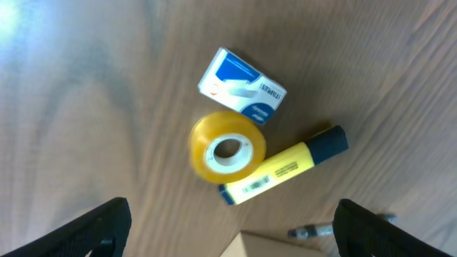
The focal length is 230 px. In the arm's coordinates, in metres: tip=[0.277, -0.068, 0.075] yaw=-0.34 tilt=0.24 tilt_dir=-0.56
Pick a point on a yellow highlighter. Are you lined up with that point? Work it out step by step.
Yellow highlighter: at (298, 158)
Where the gripper would land: (202, 121)
Offset right in the picture ≈ 0.076 m
Offset up in the picture ≈ -0.037 m
Picture right, in the arm's axes = (cos(yaw), sin(yaw)) = (cos(-0.34), sin(-0.34)) = (0.943, -0.333)
Picture up, in the arm's axes = (-sin(yaw), cos(yaw)) = (0.333, 0.943)
Move = offset right × picture right + offset up × picture up = 0.076 × (0.943, -0.333) + (-0.037) × (0.333, 0.943) = (0.059, -0.060) m
New position = tip + move = (0.277, -0.068) + (0.059, -0.060) = (0.336, -0.128) m
Length of the move = √(0.059² + (-0.060)²) = 0.084 m
Lined up (within 0.02 m)? 0.084 ≥ 0.02, so no
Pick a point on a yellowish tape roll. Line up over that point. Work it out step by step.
Yellowish tape roll: at (224, 126)
Where the gripper would land: (202, 121)
Offset right in the picture ≈ 0.014 m
Offset up in the picture ≈ -0.001 m
Picture right, in the arm's axes = (cos(yaw), sin(yaw)) = (cos(-0.34), sin(-0.34)) = (0.943, -0.333)
Picture up, in the arm's axes = (-sin(yaw), cos(yaw)) = (0.333, 0.943)
Move = offset right × picture right + offset up × picture up = 0.014 × (0.943, -0.333) + (-0.001) × (0.333, 0.943) = (0.013, -0.006) m
New position = tip + move = (0.277, -0.068) + (0.013, -0.006) = (0.290, -0.074) m
Length of the move = √(0.013² + (-0.006)²) = 0.014 m
Lined up before the move (within 0.02 m)? 0.014 < 0.02, so yes
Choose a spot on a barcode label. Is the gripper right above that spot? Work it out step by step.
Barcode label: at (264, 180)
Where the gripper would land: (202, 121)
Offset right in the picture ≈ 0.048 m
Offset up in the picture ≈ -0.056 m
Picture right, in the arm's axes = (cos(yaw), sin(yaw)) = (cos(-0.34), sin(-0.34)) = (0.943, -0.333)
Picture up, in the arm's axes = (-sin(yaw), cos(yaw)) = (0.333, 0.943)
Move = offset right × picture right + offset up × picture up = 0.048 × (0.943, -0.333) + (-0.056) × (0.333, 0.943) = (0.027, -0.069) m
New position = tip + move = (0.277, -0.068) + (0.027, -0.069) = (0.304, -0.137) m
Length of the move = √(0.027² + (-0.069)²) = 0.074 m
Lined up (within 0.02 m)? 0.074 ≥ 0.02, so no
